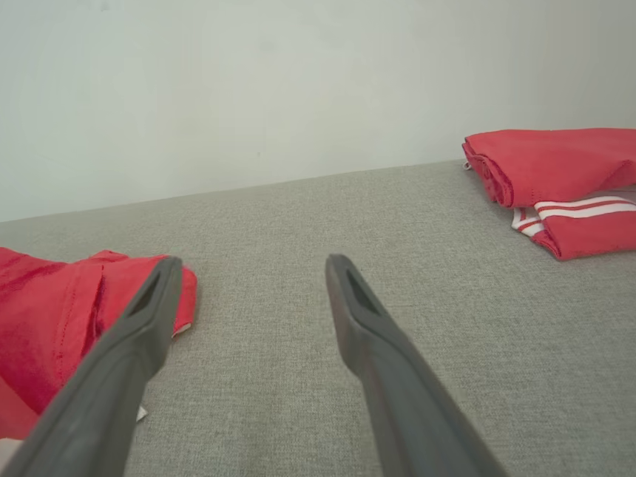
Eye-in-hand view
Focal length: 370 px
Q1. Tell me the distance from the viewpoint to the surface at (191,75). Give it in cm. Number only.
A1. 55.7

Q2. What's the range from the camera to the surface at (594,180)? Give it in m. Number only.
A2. 0.288

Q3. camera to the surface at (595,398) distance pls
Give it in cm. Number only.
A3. 18.0

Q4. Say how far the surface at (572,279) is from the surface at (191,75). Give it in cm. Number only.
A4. 55.1

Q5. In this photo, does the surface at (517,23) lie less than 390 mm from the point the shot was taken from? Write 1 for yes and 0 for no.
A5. 0

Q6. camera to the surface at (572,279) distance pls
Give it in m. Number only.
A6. 0.245

